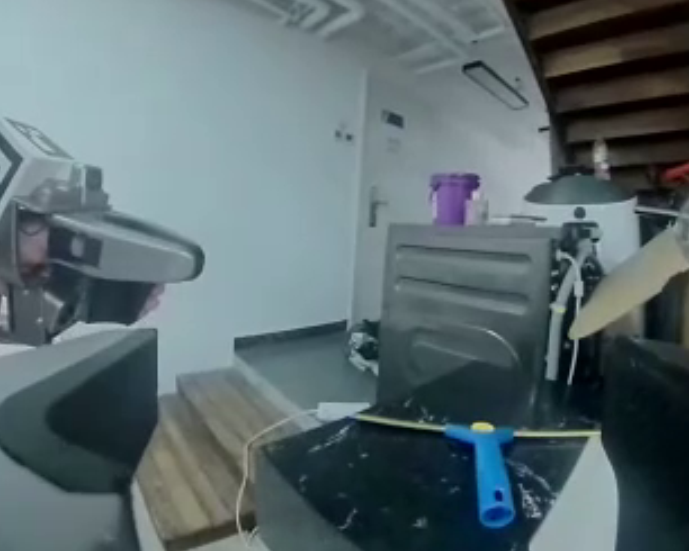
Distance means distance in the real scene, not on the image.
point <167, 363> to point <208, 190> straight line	103 centimeters.
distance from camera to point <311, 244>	242 centimeters.
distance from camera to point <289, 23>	191 centimeters.
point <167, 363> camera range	191 centimeters.
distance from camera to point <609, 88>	149 centimeters.
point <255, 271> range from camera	218 centimeters.
